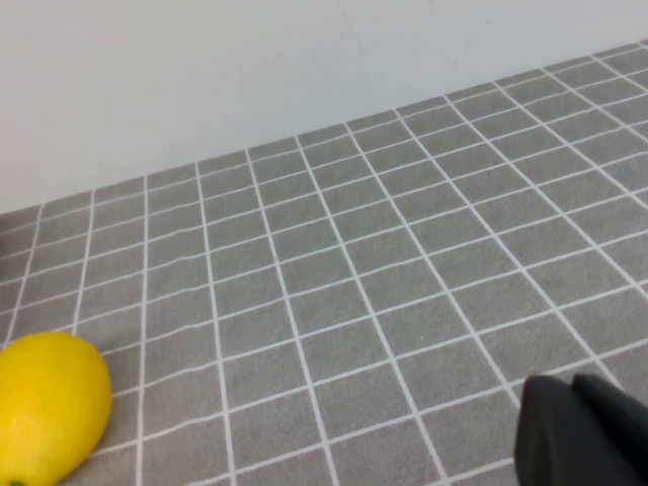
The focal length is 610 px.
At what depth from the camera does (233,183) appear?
45.8 cm

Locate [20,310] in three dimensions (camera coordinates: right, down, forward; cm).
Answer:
(-18.9, 3.4, 38.9)

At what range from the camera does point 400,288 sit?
34.4 centimetres

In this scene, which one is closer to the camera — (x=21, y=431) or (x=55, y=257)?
(x=21, y=431)

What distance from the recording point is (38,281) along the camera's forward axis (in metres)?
0.41

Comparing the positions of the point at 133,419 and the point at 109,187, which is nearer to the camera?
the point at 133,419

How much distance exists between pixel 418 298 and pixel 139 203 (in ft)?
0.78

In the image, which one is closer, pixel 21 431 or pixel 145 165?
pixel 21 431

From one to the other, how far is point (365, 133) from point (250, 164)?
92mm

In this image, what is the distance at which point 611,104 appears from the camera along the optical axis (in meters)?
0.44

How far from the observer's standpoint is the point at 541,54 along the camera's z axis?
0.49 m

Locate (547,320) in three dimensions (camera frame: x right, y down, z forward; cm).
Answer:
(11.2, 3.2, 30.9)

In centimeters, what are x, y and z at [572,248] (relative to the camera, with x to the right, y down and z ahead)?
(13.9, -0.4, 34.3)

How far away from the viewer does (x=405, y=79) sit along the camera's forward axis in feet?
1.57

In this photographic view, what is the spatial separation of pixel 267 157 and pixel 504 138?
0.577ft

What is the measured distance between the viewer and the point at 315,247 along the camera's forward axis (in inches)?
15.12

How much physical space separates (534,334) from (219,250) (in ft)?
0.66

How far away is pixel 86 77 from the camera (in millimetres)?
433

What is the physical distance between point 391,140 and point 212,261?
168 mm

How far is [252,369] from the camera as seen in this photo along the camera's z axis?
1.045 ft

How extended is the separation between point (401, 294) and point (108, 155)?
0.869ft
